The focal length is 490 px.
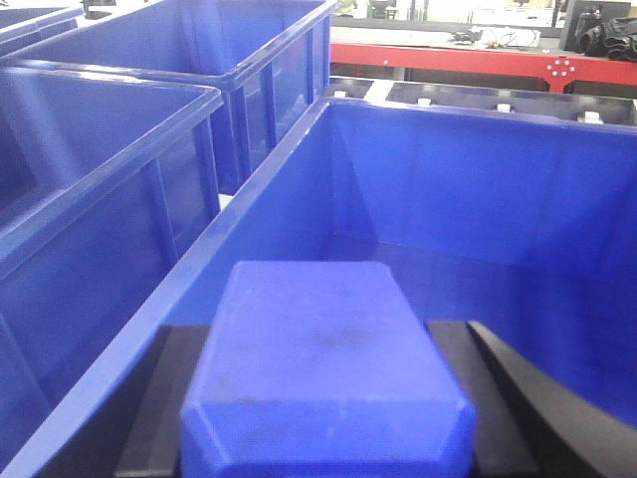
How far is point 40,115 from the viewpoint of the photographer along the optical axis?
649mm

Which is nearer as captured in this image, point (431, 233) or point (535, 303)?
point (535, 303)

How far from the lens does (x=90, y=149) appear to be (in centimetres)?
65.0

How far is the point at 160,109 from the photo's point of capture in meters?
0.577

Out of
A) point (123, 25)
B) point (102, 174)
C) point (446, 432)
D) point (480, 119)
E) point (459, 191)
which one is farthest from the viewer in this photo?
point (123, 25)

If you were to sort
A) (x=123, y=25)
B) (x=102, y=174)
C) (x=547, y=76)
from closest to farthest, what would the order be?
(x=102, y=174) < (x=123, y=25) < (x=547, y=76)

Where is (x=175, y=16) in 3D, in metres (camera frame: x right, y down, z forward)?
(-0.289, -0.419, 1.014)

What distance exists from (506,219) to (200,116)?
338mm

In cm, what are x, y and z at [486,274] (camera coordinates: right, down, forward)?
(18.2, 5.6, 53.7)

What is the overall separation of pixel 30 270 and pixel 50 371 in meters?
0.089

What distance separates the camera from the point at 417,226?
0.560 meters

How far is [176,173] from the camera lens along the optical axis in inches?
19.48

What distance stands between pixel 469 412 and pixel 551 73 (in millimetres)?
1582

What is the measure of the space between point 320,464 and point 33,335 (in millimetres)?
354

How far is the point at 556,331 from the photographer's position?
472 millimetres

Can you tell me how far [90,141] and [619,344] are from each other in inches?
25.06

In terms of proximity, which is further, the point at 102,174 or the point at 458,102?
the point at 458,102

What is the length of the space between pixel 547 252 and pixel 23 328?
1.580 feet

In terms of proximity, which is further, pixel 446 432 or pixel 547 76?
pixel 547 76

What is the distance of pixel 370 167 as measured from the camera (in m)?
0.540

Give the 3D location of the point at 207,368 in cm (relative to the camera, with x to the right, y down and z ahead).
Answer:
(-1.6, 2.2, 7.4)

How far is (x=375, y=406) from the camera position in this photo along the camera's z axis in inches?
2.64

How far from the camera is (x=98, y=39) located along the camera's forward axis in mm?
832
